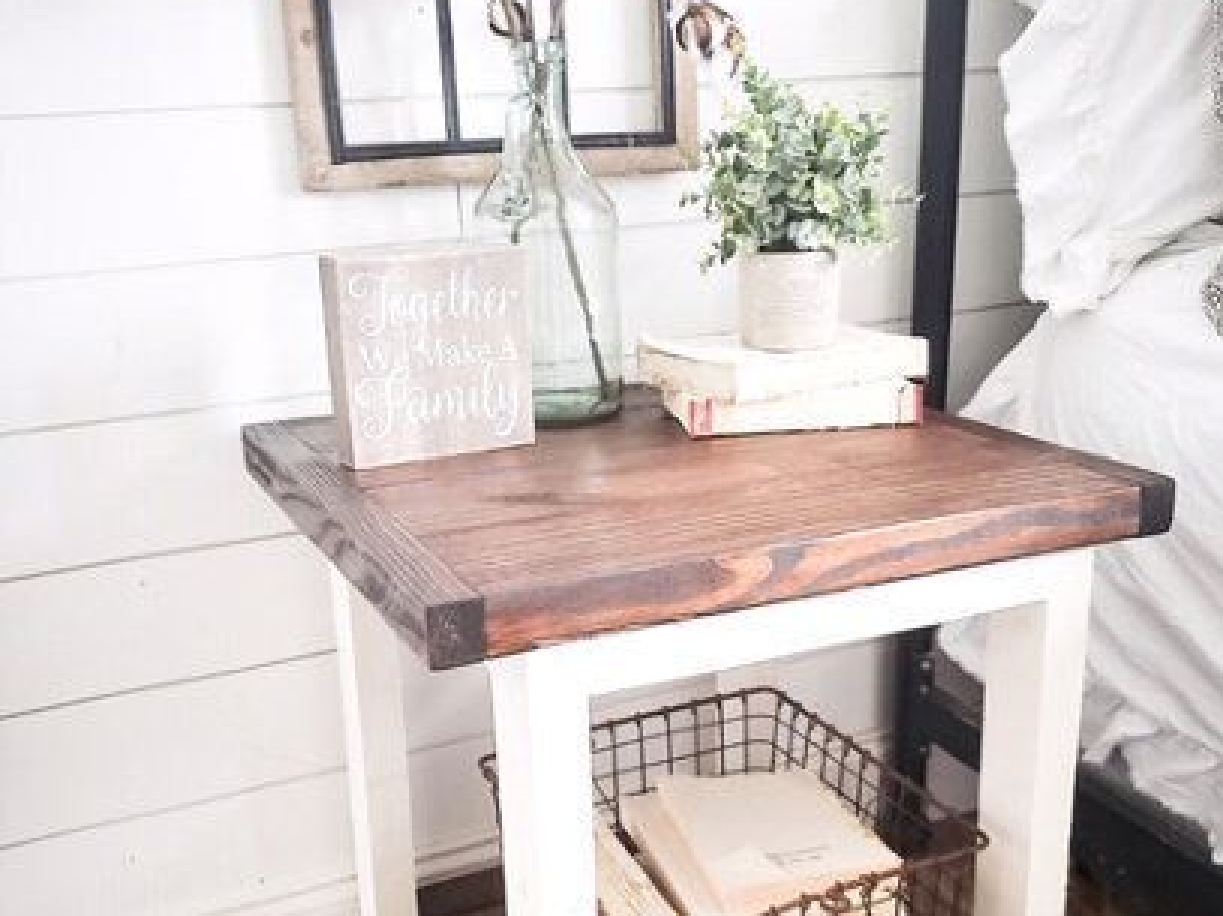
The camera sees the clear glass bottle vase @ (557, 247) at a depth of 1.4 m.
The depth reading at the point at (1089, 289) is 1.6 m.
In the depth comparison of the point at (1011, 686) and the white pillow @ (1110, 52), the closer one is the point at (1011, 686).
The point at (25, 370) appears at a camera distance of 1.5 m.
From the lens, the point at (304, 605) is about 1.6 m away.
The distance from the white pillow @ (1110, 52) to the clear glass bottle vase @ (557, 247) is 0.6 m.
